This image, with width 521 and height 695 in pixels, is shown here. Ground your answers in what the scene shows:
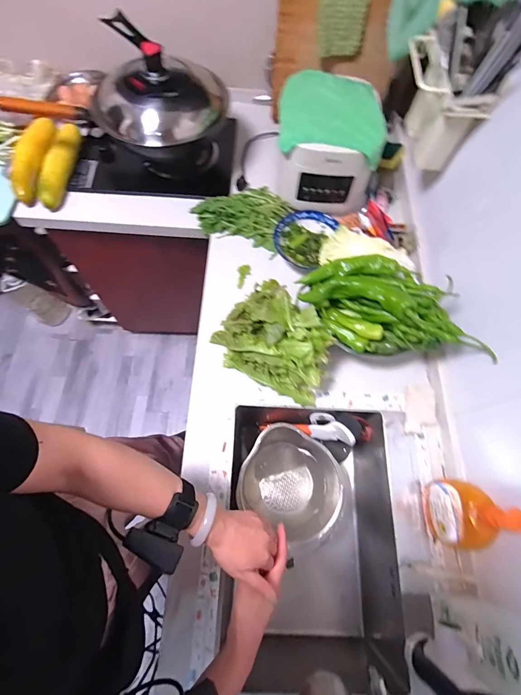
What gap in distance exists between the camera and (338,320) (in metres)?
0.67

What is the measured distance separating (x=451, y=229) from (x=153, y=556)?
91.7cm

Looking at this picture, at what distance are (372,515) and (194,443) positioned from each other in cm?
46.7

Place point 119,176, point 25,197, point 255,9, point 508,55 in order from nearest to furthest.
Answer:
1. point 508,55
2. point 25,197
3. point 255,9
4. point 119,176

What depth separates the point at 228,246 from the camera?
82.8 cm

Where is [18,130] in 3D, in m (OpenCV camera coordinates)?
(-0.655, -0.588, 0.894)

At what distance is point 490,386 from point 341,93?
0.77 metres

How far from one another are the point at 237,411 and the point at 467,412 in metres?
0.56

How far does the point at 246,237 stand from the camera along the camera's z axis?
0.84 metres

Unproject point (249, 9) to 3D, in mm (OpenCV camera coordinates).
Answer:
(-31, -941, 920)

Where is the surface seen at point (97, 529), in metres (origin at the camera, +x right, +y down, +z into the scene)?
(-0.213, 0.238, 0.430)

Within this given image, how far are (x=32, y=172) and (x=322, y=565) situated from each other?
3.868 ft

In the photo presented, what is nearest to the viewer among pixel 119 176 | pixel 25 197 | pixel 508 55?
pixel 508 55

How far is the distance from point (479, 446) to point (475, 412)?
7.7 centimetres

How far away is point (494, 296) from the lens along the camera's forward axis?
2.682 ft

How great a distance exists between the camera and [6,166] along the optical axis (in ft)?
2.84

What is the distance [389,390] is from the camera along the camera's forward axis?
2.335ft

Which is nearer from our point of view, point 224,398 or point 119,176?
point 224,398

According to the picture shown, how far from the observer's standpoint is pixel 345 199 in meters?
0.81

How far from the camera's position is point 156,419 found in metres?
1.38

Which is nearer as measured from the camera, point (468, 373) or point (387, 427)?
point (387, 427)

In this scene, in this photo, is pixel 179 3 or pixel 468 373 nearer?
pixel 468 373

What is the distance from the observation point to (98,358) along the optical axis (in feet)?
4.88
